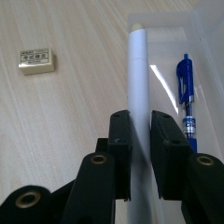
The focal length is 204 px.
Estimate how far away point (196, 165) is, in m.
0.063
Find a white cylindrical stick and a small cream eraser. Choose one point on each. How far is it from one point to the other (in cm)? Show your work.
White cylindrical stick: at (138, 79), depth ~ 9.5 cm
Small cream eraser: at (37, 61), depth ~ 20.0 cm
Gap across the image ~ 9.6 cm
Depth gap = 20.0 - 9.5 = 10.5 cm
Distance = sqrt(gap across the image**2 + depth gap**2) = sqrt(9.6**2 + 10.5**2) = 14.2 cm
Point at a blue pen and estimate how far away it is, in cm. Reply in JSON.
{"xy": [186, 93], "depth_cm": 19.5}
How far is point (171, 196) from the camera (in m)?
0.070
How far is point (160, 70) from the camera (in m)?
0.217
